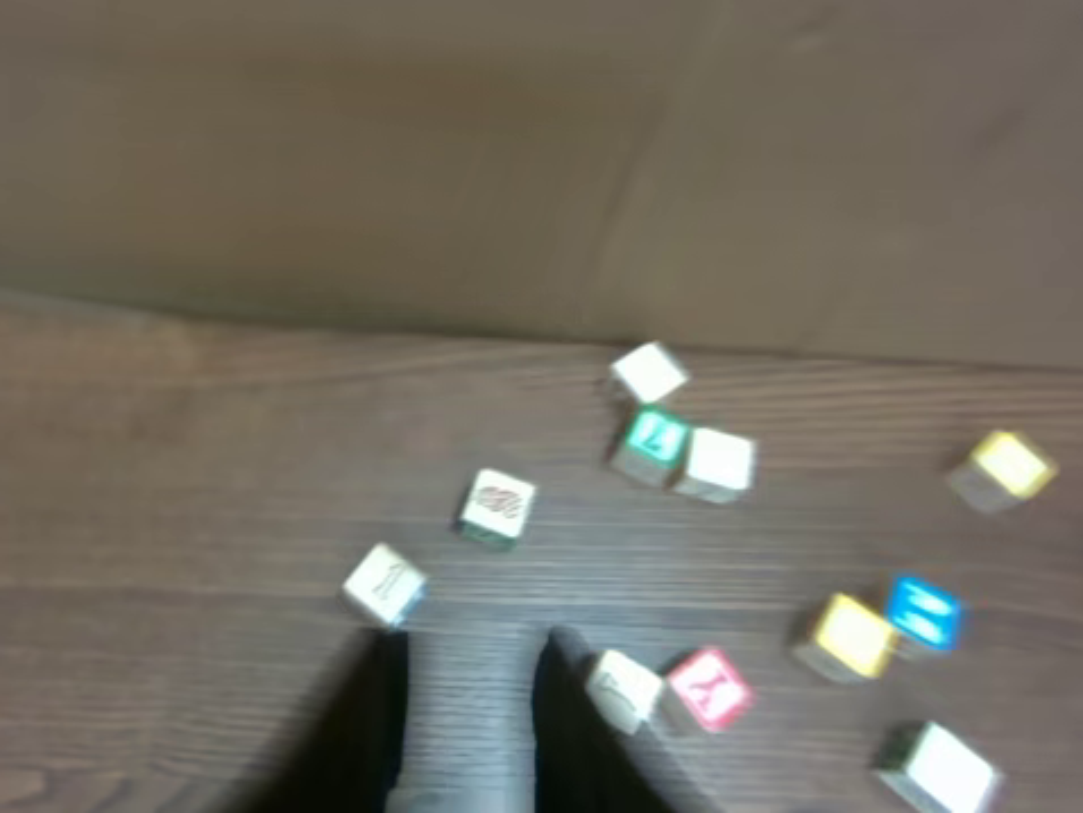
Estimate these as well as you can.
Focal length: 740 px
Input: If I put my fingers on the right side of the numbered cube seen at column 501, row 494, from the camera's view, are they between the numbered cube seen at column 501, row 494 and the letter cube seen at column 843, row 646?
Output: Yes
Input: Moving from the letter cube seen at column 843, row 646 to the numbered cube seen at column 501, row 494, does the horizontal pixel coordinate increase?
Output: No
